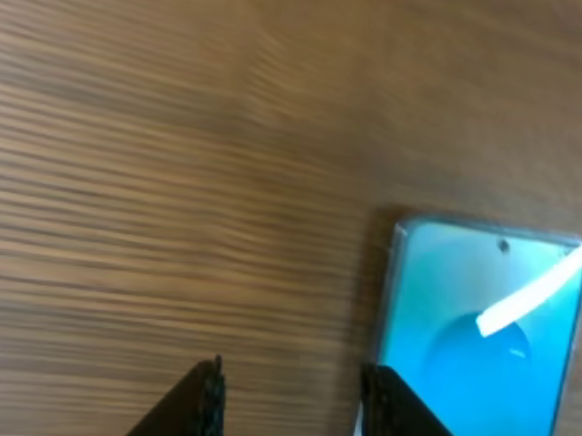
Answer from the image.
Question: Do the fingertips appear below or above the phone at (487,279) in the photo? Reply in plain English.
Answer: In the photo, the fingertips are below the phone at (487,279).

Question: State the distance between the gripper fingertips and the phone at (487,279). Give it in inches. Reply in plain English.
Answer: About 3.3 in.

